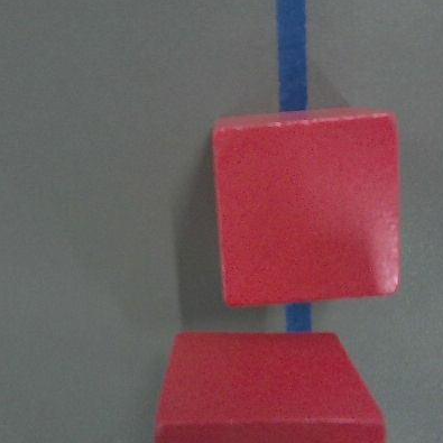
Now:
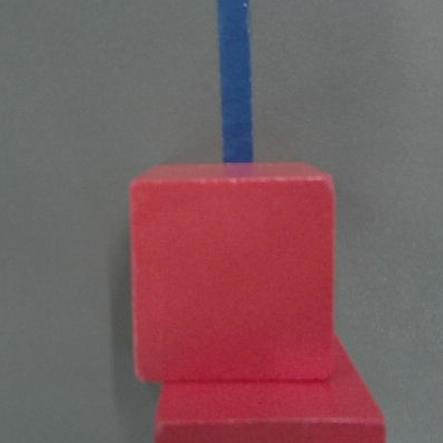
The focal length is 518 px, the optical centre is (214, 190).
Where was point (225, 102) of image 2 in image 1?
[282, 48]
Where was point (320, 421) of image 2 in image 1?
moved
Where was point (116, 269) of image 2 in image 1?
[181, 208]
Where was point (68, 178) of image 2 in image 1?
[136, 124]
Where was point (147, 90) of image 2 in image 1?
[208, 38]
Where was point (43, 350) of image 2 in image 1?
[114, 284]
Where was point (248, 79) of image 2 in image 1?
[303, 25]
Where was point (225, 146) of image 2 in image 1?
[282, 90]
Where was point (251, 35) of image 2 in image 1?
out of view
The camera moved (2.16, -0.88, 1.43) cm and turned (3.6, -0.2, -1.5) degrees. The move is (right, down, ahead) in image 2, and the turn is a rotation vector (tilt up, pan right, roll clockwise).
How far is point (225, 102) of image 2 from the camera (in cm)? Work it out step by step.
Match in image 1: (282, 48)
Lens distortion: small
Corrected for the turn = (282, 48) rotated by (-3.6, 0.2, 1.5) degrees = (286, 84)
Shift in x = 286 - 225 = 61 px
Pixels from centre = 286 - 214 = 72 px
Depth = (focal length · move right - pixels from centre · move ahead) / shift = (518 · 2.16 - 72 · 1.43) / 61 = (1118.88 - 102.96) / 61 = 1015.92 / 61 = 16.7 cm
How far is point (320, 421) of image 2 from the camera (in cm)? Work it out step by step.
Match in image 1: it moved, so can't triangulate
Estimated depth ≈ 10.7 cm
